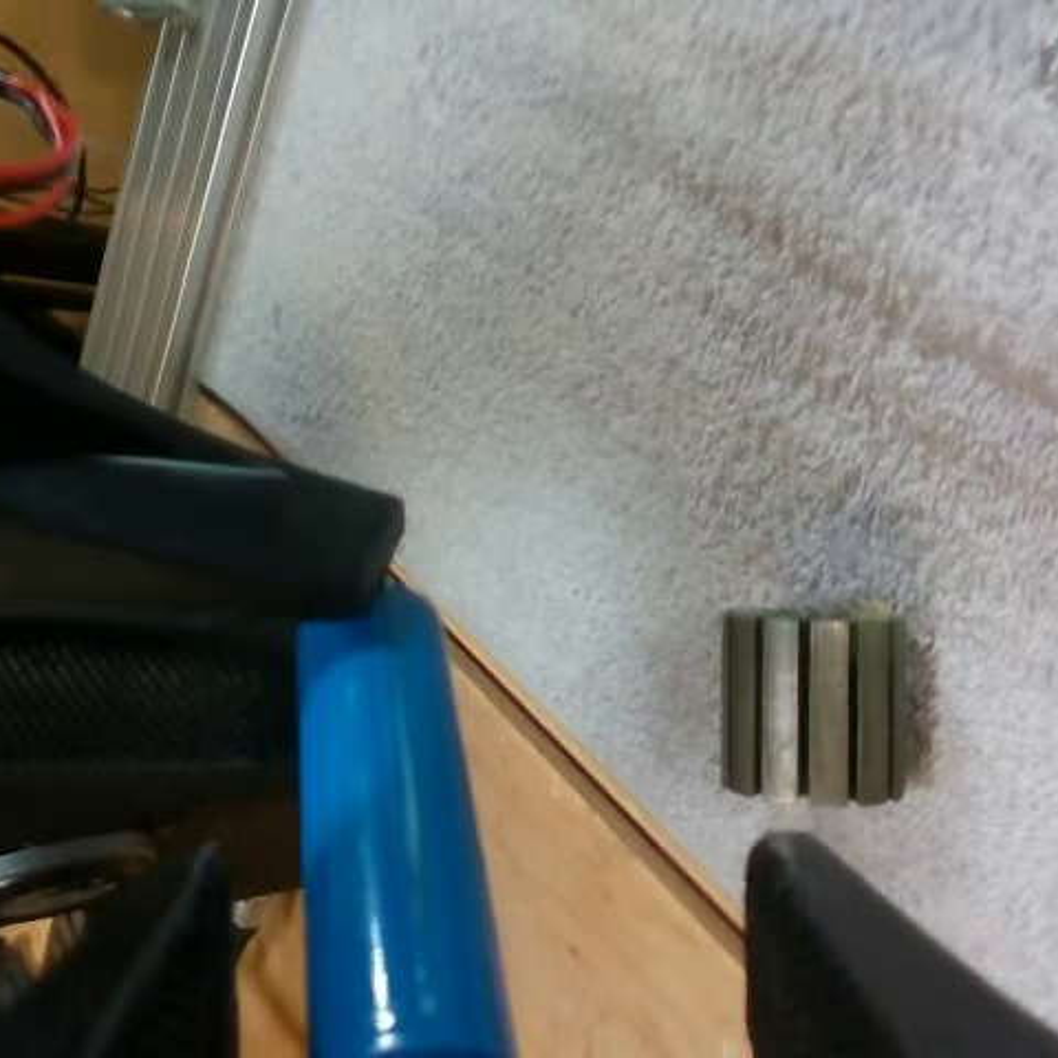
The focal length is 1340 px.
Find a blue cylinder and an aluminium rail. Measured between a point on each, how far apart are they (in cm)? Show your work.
Blue cylinder: at (386, 849), depth: about 12.8 cm
Aluminium rail: at (199, 199), depth: about 54.8 cm
Gap across the image: about 19.3 cm
Depth gap = 54.8 - 12.8 = 42.0 cm
Total distance = sqrt(gap across the image^2 + depth gap^2) = sqrt(19.3^2 + 42.0^2) = 46.2 cm
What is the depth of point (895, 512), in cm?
31.1
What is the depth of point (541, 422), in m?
0.406
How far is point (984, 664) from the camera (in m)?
0.295
